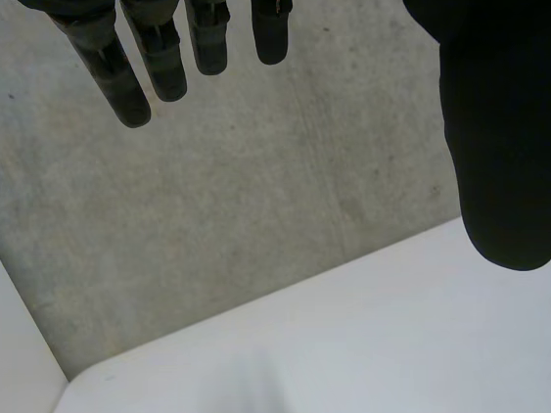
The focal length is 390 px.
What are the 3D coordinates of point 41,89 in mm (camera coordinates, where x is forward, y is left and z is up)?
(609, 367, 184)

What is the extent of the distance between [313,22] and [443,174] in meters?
0.392

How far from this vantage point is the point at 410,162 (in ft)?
2.476

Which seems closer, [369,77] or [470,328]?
[470,328]

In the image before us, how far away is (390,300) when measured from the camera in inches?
22.67

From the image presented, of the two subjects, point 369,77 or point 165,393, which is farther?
point 369,77

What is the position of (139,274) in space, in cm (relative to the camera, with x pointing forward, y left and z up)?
(69.2, 24.4, -12.2)

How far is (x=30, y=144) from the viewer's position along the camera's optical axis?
620 millimetres

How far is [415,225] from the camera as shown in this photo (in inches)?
30.78

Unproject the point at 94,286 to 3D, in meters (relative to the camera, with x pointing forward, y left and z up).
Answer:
(0.681, 0.319, -0.141)

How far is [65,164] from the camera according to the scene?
63.6 centimetres

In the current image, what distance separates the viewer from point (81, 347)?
696mm

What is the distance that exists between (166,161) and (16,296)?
33.5cm

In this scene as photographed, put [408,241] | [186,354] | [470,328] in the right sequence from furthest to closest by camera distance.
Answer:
[408,241]
[186,354]
[470,328]

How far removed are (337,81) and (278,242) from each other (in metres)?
0.315

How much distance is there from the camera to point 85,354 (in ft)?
2.297

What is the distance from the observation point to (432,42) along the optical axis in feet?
2.359

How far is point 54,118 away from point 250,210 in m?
0.353

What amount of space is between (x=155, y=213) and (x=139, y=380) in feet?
0.889

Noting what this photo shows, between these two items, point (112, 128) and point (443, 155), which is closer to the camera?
point (112, 128)

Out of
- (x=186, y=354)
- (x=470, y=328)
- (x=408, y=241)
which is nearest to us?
(x=470, y=328)

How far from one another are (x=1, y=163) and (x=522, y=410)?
759mm

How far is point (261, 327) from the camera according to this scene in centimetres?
63.0
